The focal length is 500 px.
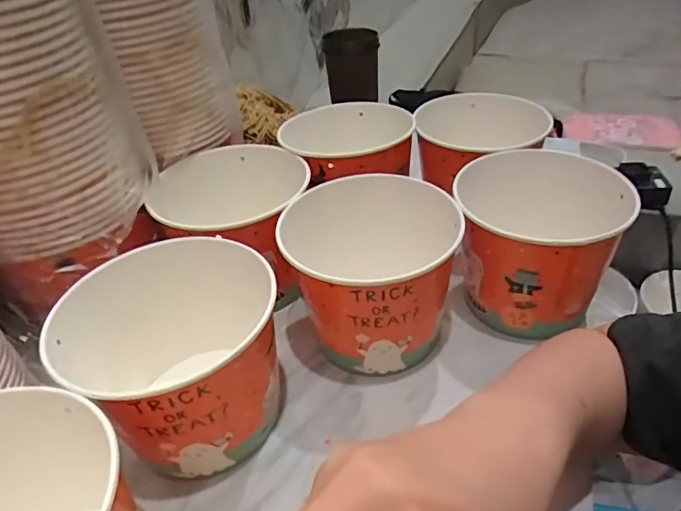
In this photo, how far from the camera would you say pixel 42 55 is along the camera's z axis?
37.8 centimetres

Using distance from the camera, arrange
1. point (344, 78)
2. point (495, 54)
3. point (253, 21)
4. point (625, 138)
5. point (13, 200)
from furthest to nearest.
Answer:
point (495, 54) > point (625, 138) > point (253, 21) > point (344, 78) > point (13, 200)

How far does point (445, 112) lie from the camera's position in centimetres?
65.7

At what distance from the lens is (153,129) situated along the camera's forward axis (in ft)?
1.750

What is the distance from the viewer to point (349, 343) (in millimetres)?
446

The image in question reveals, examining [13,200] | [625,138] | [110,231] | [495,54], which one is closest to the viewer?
[13,200]

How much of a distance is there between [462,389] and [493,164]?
23.6 centimetres

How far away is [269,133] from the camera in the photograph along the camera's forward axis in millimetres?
725

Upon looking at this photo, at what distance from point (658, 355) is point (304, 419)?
11.21 inches

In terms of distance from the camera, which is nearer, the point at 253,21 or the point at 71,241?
the point at 71,241

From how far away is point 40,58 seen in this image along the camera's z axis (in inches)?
14.87

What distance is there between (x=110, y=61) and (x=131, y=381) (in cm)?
27.7

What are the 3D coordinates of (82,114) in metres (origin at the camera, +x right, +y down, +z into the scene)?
(-0.206, -0.113, 0.413)

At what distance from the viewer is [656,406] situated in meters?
0.297

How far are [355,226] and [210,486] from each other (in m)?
0.265

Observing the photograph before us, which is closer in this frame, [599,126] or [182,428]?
[182,428]

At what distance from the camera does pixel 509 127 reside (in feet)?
2.139

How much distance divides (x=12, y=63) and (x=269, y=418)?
322 millimetres

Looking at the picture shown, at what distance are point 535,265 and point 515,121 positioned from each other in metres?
0.296

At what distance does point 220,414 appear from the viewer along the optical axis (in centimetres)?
36.4

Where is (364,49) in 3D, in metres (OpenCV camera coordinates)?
(0.035, -0.299, 0.720)

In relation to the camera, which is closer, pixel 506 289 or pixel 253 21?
pixel 506 289

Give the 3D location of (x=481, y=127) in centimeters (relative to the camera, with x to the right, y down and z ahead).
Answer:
(19.2, -17.4, 66.4)
